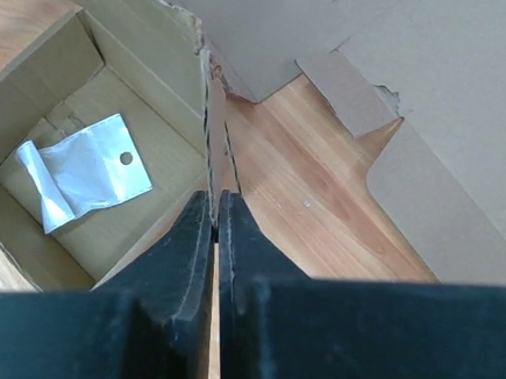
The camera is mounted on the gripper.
Looking at the small white plastic bag at column 87, row 171, you'd find the gripper off to the right in this shot.
Answer: to be horizontally centred in the photo, the box at column 101, row 66 moves right.
the on-screen vertical direction for getting the small white plastic bag at column 87, row 171 to the box at column 101, row 66 is up
